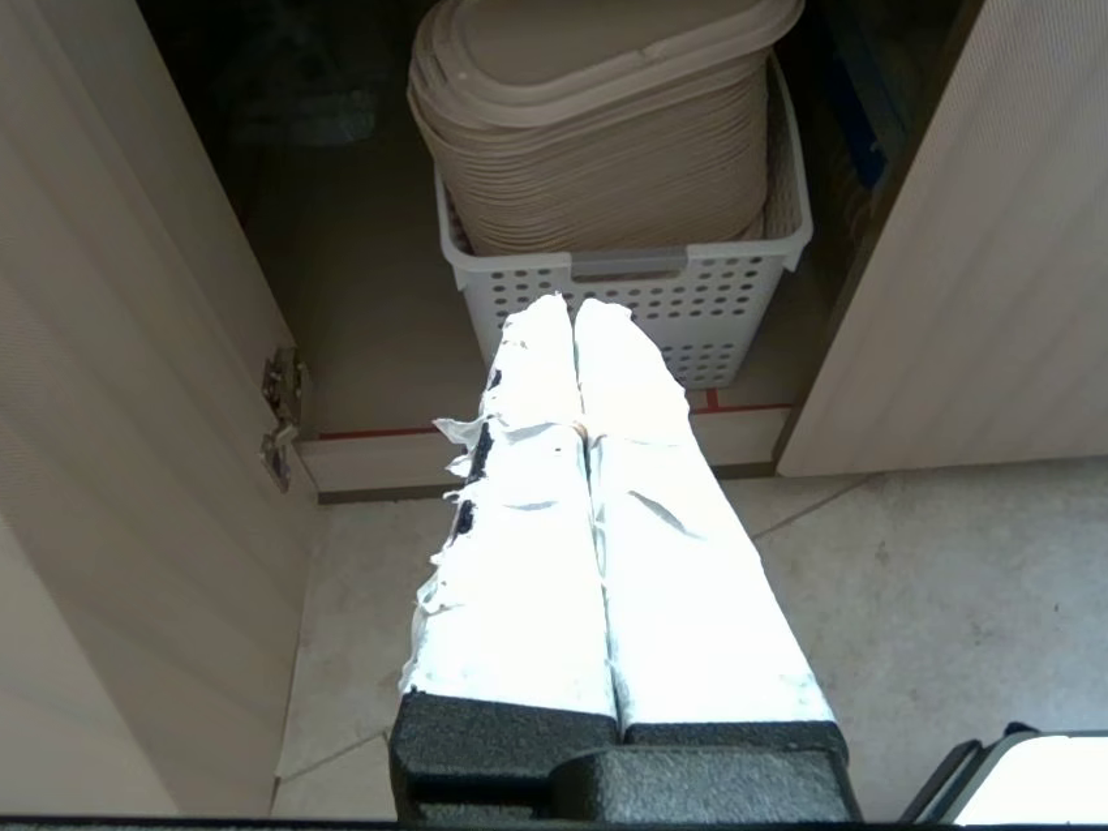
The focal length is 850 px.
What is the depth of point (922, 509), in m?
0.76
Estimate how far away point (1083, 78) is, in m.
0.39
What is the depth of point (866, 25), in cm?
68.3
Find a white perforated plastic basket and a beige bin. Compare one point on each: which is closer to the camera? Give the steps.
White perforated plastic basket: at (692, 288), depth ≈ 62.1 cm
Beige bin: at (588, 54), depth ≈ 50.7 cm
Depths: 50.7 < 62.1
Closer to the camera: beige bin
